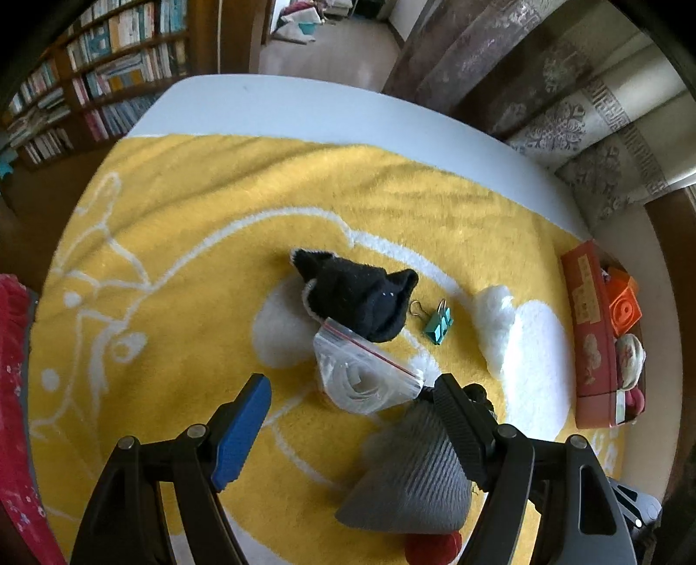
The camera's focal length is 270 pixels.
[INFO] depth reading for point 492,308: 18.0 cm
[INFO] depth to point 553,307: 24.7 cm
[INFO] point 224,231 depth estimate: 17.2 cm
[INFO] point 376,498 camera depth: 11.7 cm
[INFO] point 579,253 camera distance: 25.2 cm
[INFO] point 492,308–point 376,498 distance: 15.1 cm
